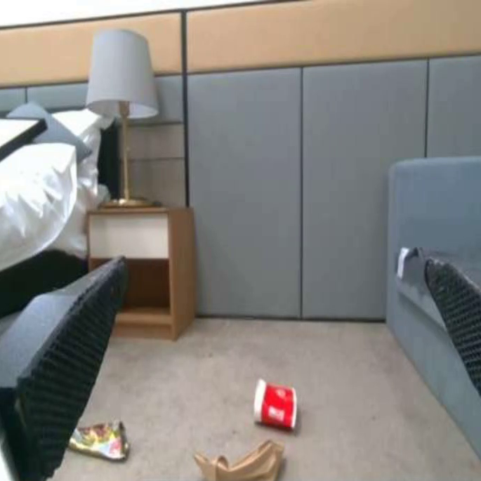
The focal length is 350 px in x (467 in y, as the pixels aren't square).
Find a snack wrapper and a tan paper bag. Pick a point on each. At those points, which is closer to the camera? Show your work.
Snack wrapper: pixel (99, 441), depth ~ 80.4 cm
Tan paper bag: pixel (241, 465), depth ~ 64.7 cm
Depths: 64.7 < 80.4
Closer to the camera: tan paper bag
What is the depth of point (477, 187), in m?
1.343
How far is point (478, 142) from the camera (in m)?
1.492
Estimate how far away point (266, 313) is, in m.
1.712
